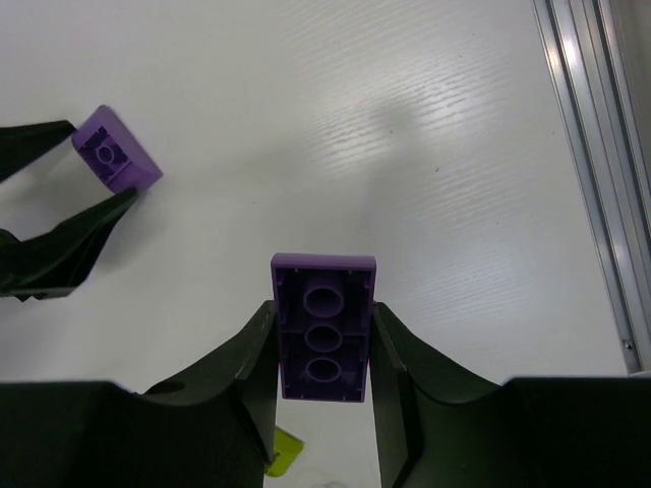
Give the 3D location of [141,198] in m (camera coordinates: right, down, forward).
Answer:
(-0.149, -0.039, 0.310)

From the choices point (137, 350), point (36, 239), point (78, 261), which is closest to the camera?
point (36, 239)

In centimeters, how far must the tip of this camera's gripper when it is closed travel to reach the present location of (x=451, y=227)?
16.1

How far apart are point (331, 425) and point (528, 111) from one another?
0.287 metres

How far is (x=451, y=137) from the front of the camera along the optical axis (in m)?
0.263

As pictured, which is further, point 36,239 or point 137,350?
point 137,350

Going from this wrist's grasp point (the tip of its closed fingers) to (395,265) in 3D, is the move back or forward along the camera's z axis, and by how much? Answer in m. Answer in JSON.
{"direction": "forward", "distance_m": 0.146}

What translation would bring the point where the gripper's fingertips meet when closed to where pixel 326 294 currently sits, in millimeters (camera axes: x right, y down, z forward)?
(1, -7, -20)

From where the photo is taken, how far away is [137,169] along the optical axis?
282 millimetres

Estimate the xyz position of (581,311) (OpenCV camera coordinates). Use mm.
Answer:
(177, 45, 283)

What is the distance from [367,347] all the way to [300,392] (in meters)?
0.062

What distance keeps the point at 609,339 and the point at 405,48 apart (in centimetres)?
24.8

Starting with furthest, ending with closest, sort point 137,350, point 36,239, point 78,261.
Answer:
point 137,350 → point 78,261 → point 36,239

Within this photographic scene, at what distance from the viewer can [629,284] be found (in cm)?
27.6

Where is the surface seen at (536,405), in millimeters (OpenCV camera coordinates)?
(17, 13, 33)

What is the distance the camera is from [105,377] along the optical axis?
1.210ft

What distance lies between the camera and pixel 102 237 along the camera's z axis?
287 millimetres

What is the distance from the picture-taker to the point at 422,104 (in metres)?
0.260

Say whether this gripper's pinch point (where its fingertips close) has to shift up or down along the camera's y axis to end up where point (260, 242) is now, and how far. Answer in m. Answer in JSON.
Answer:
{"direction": "up", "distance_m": 0.026}

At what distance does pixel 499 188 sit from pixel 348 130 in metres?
0.109

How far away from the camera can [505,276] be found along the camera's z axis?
0.284 meters

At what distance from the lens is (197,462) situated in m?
0.045

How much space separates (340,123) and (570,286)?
19.7 cm

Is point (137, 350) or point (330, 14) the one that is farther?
point (137, 350)

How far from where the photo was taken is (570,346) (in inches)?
11.47

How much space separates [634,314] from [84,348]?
451mm

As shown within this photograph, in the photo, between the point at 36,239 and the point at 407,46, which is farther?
the point at 407,46
